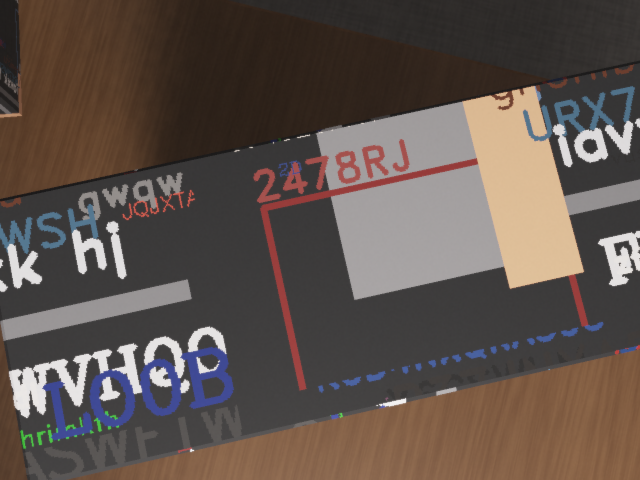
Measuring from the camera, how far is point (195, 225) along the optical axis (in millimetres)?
187

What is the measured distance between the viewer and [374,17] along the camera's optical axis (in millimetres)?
1194

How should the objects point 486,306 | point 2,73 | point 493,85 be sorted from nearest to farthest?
point 486,306, point 2,73, point 493,85

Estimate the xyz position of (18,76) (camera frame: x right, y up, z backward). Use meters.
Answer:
(-0.135, 0.073, -0.404)

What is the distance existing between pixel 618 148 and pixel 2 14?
0.29 meters

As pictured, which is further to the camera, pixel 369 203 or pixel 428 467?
pixel 428 467

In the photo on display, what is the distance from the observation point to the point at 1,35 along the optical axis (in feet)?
1.26

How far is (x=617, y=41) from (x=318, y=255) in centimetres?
111.0

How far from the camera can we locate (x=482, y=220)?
0.19 metres

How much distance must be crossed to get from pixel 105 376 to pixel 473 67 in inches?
10.81

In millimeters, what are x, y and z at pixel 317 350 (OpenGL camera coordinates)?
(-1, -22, -183)

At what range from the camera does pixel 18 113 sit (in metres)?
0.40

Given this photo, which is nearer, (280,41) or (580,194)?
(580,194)

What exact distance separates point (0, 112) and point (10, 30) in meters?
0.04

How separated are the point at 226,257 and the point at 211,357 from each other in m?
0.02

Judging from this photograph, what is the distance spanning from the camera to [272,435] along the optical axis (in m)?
0.39

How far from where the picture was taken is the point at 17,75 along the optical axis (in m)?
0.40

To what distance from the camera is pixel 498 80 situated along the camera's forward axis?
40.9cm

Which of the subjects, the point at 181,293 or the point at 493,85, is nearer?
the point at 181,293

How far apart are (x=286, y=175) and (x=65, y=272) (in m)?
0.05

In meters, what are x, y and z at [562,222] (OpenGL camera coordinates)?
(0.050, 0.004, -0.187)

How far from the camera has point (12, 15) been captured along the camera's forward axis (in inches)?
15.84

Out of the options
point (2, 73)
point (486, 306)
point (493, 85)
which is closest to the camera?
point (486, 306)
